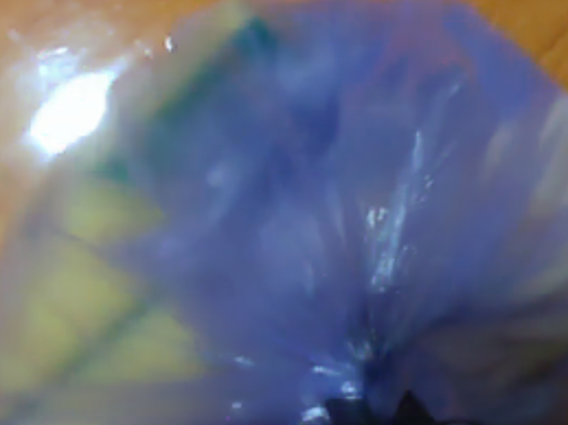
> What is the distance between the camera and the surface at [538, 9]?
Roughly 43.5 centimetres.
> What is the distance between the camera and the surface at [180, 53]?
Roughly 41.9 centimetres.
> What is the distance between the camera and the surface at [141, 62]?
Roughly 42.2 centimetres.
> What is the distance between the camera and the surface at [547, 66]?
Roughly 43.6 centimetres.
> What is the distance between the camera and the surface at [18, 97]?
Roughly 41.9 centimetres.
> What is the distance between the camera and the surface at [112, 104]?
Roughly 41.1 centimetres.
